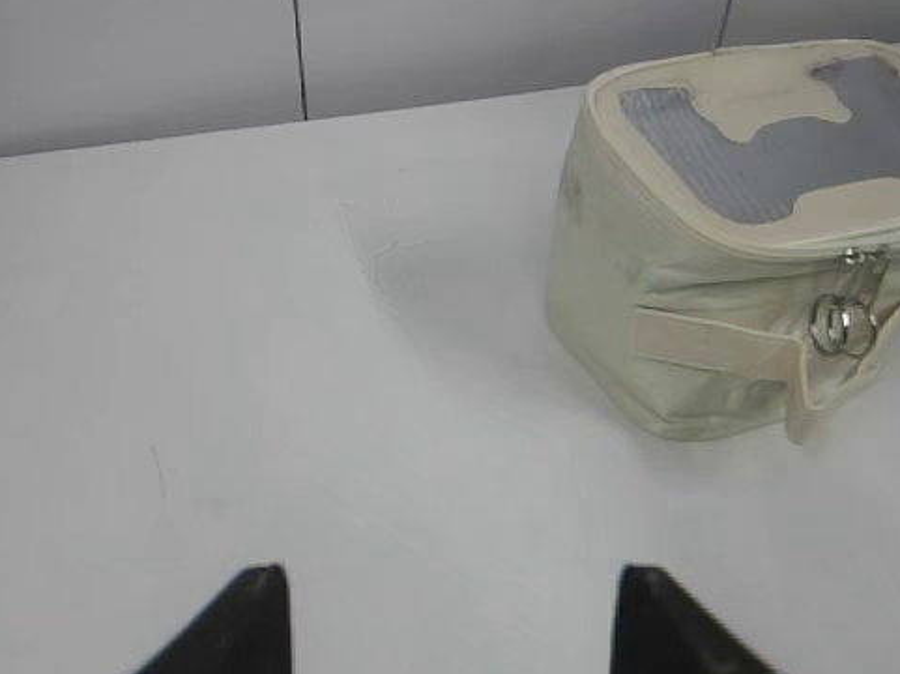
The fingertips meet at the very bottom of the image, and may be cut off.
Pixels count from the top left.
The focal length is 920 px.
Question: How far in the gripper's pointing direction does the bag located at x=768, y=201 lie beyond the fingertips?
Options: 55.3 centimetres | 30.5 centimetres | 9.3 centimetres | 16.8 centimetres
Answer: 30.5 centimetres

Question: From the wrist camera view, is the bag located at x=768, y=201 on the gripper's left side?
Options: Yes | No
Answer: No

